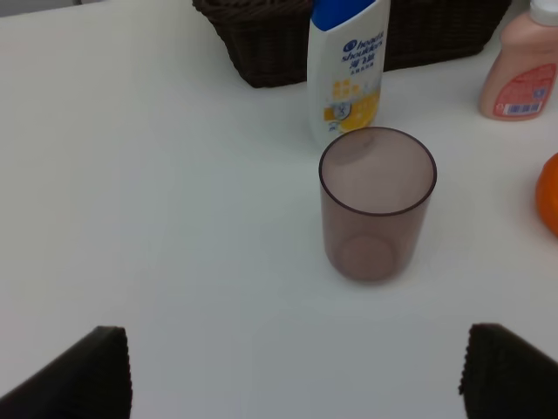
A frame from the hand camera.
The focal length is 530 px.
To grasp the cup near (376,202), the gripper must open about 67 millimeters.
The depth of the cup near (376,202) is 368 millimeters.
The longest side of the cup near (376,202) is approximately 110 millimeters.
